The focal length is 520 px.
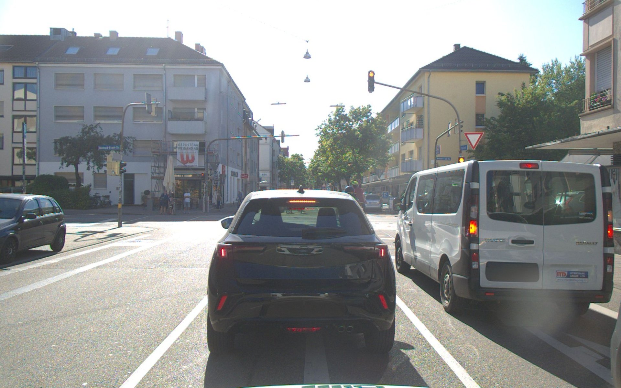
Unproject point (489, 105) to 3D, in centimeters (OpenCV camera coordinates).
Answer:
(1578, -736, 4725)

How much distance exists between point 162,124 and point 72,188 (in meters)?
9.74

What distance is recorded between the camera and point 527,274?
6210 mm

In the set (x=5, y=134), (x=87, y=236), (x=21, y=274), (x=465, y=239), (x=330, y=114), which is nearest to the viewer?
(x=465, y=239)

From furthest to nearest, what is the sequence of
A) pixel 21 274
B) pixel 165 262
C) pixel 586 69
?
pixel 586 69 > pixel 165 262 > pixel 21 274

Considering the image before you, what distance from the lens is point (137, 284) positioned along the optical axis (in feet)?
28.6

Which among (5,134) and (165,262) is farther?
(5,134)

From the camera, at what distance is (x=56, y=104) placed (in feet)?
153

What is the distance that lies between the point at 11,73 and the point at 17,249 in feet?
138

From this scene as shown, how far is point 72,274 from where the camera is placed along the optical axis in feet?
31.9

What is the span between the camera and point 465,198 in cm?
640

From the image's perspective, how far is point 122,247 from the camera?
1480 centimetres

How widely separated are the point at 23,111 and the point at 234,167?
20375 mm

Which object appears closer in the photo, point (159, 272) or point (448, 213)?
point (448, 213)

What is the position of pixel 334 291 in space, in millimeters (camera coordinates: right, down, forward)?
(160, 818, 4467)

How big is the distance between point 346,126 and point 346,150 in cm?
384

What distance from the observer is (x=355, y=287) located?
14.7 feet

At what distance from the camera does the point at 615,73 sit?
14039mm

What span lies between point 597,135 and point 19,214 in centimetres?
1399

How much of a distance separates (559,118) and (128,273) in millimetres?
39733

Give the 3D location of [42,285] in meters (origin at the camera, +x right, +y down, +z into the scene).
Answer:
(-4.57, 1.51, 8.72)

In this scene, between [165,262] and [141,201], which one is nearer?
[165,262]

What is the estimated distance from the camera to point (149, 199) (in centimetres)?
3947
